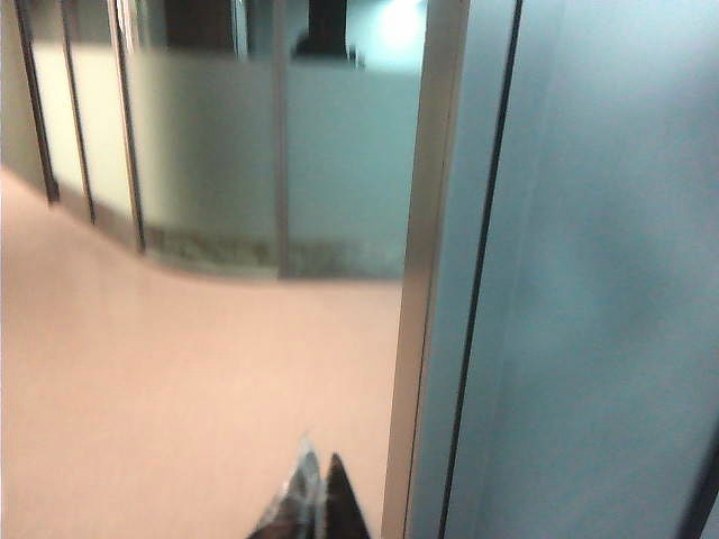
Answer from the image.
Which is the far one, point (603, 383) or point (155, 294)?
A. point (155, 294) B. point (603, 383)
A
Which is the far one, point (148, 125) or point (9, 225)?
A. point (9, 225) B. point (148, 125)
A
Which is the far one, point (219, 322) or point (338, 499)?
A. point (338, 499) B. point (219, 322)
B
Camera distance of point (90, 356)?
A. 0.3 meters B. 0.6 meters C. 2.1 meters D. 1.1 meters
C
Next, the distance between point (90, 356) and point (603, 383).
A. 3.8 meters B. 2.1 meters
B
